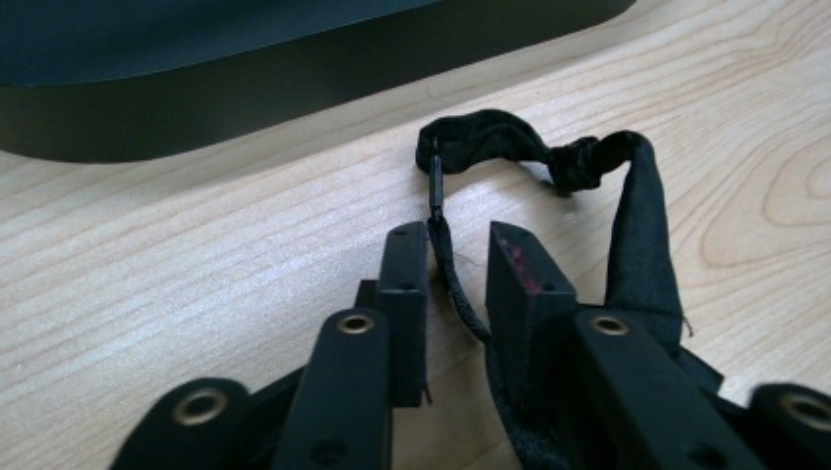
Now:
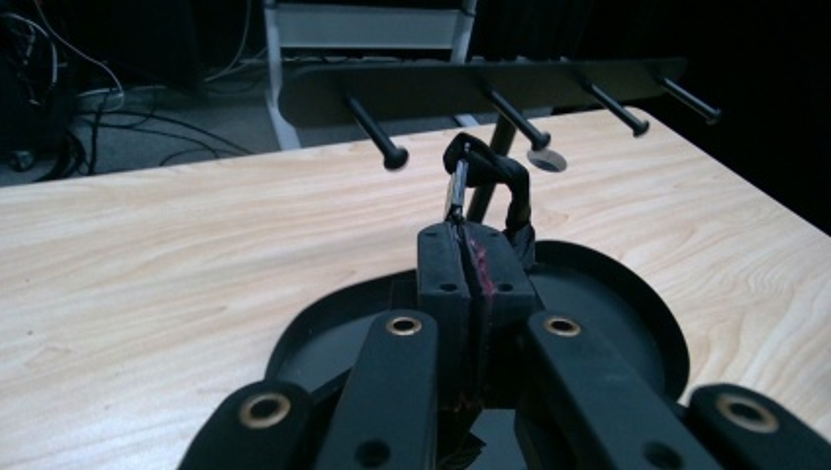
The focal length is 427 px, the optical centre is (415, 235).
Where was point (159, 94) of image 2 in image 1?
out of view
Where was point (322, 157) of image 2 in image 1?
out of view
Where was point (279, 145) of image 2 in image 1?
out of view
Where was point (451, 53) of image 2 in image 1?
out of view
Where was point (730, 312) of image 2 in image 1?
out of view
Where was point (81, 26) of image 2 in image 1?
out of view
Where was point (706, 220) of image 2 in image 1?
out of view
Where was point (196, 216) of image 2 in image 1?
out of view
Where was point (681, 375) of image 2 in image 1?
out of view
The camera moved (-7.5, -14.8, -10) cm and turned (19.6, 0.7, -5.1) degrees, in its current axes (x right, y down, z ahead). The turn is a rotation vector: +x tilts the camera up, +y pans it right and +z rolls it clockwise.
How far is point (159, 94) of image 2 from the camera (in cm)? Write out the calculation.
Match in image 1: out of view, so can't triangulate
Depth by eye ≈ 154.5 cm
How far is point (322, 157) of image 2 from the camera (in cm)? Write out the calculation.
Match in image 1: out of view, so can't triangulate
Depth by eye ≈ 44.0 cm
